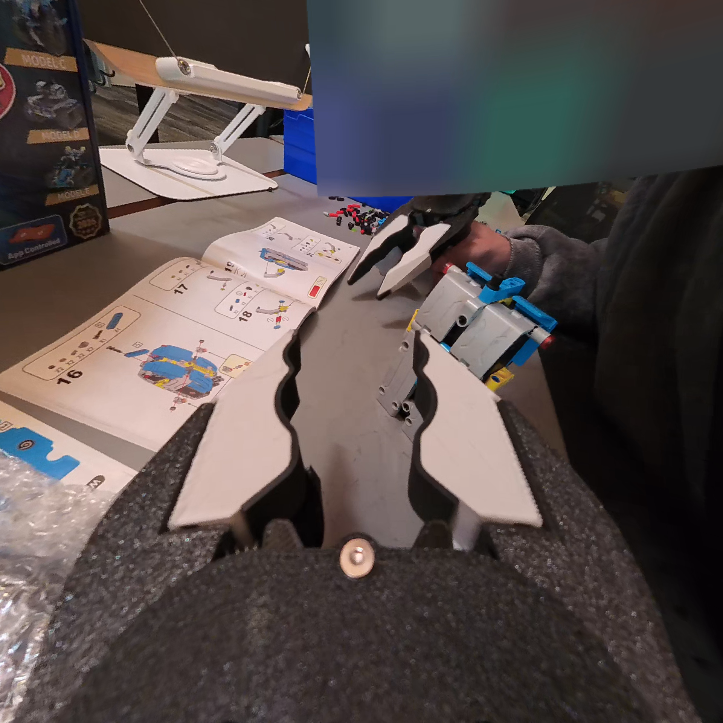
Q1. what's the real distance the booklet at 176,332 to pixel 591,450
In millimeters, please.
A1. The booklet at 176,332 and pixel 591,450 sit about 344 millimeters from each other.

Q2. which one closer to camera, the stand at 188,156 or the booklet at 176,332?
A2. The nearer to the camera, of the stand at 188,156 and the booklet at 176,332, is the booklet.

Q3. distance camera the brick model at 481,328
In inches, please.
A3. The camera sees the brick model at 481,328 at a depth of 6.6 inches.

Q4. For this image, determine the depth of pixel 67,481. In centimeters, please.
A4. Pixel 67,481 is at a depth of 14.8 centimeters.

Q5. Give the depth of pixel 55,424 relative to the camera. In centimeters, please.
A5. The camera sees pixel 55,424 at a depth of 16.4 centimeters.

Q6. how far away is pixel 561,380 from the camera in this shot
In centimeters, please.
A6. The range from the camera to pixel 561,380 is 32.5 centimeters.

